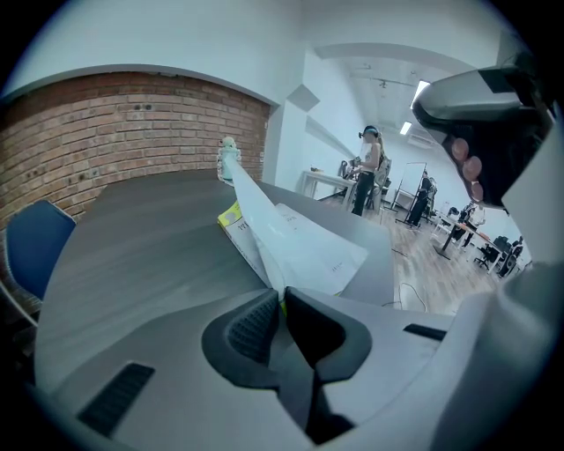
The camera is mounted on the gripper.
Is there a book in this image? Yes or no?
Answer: yes
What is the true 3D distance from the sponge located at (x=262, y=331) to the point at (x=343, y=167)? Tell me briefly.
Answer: No sponge in view, so I can't say.
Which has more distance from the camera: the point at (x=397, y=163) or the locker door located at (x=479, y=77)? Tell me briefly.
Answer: I'd need a view that shows the locker door, and this one doesn't.
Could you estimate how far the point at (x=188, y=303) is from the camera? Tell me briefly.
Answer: That's 12.9cm.
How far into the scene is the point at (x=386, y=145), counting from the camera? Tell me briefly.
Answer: That's 417.9cm.
